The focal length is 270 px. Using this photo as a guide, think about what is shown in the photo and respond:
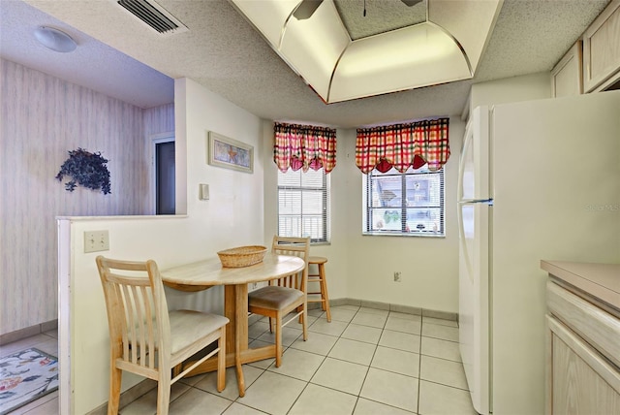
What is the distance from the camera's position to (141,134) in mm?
3416

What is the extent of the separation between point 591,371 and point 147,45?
2732 millimetres

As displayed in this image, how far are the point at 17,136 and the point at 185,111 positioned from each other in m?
1.64

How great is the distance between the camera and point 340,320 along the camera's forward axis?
9.77 ft

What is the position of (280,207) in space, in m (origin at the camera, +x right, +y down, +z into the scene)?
(-0.38, 0.01, 3.38)

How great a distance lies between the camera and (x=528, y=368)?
1.34 meters

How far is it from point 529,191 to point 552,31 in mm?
1034

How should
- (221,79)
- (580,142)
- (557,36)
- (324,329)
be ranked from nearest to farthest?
(580,142) → (557,36) → (221,79) → (324,329)

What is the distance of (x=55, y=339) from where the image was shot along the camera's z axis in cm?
242

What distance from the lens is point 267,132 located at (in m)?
3.25

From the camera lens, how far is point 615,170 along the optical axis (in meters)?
1.24

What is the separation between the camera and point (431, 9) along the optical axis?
1639 mm

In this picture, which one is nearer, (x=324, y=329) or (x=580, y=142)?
(x=580, y=142)

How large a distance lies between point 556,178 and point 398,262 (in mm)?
2107

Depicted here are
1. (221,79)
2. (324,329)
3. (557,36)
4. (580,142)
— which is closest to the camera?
(580,142)

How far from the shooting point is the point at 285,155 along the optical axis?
3209mm

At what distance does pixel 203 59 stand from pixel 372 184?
235 centimetres

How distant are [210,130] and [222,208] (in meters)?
0.74

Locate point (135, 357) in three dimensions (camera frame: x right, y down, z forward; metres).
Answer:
(-0.94, 0.81, 1.43)

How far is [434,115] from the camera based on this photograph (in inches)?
116

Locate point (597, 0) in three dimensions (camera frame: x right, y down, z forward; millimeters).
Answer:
(1447, -1042, 1341)

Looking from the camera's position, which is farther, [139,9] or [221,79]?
[221,79]

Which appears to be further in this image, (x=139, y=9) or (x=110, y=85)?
(x=110, y=85)
